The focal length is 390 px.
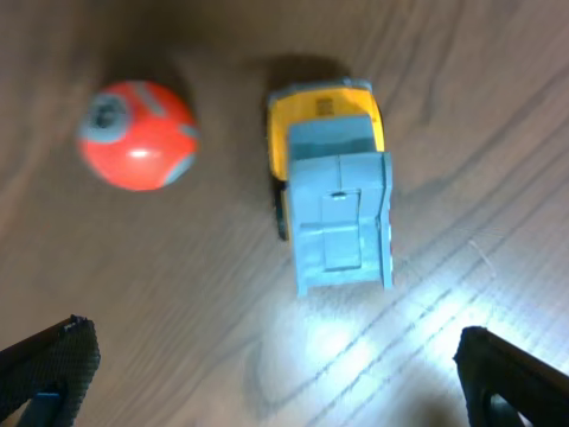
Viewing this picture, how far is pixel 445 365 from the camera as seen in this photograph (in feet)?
0.87

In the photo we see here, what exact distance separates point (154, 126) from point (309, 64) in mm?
100

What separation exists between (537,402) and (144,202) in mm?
226

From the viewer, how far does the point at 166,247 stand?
0.25 meters

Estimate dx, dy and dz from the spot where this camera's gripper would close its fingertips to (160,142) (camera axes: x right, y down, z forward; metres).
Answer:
(-0.058, -0.069, 0.093)

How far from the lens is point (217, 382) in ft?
0.88

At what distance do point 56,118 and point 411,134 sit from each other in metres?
0.22

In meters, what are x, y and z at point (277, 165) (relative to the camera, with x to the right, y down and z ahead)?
(-0.003, -0.025, 0.201)

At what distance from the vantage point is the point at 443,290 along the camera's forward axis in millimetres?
253

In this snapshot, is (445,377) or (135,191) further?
(445,377)

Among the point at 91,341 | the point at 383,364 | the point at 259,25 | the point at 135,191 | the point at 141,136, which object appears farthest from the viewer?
the point at 383,364

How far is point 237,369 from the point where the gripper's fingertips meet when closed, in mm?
190

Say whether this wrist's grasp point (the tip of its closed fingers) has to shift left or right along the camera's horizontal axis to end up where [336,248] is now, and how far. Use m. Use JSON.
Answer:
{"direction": "right", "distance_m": 0.027}

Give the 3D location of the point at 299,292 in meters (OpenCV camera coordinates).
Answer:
(0.007, 0.038, 0.189)

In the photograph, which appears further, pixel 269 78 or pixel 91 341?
pixel 269 78

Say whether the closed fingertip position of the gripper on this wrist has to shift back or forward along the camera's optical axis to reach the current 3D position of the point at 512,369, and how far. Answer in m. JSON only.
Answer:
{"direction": "back", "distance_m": 0.019}

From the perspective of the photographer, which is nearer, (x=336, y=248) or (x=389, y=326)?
(x=336, y=248)

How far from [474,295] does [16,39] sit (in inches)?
13.02

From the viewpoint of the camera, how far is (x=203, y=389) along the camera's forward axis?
0.888 ft

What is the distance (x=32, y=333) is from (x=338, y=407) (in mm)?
222

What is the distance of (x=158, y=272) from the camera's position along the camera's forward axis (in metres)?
0.26

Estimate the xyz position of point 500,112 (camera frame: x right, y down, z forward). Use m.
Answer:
(0.129, -0.061, 0.232)

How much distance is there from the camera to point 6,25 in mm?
226

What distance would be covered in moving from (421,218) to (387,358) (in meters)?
0.10

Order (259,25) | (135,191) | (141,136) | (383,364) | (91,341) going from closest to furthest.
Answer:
(91,341), (141,136), (259,25), (135,191), (383,364)

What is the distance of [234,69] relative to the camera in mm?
229

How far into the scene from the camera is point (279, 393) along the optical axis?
0.887 ft
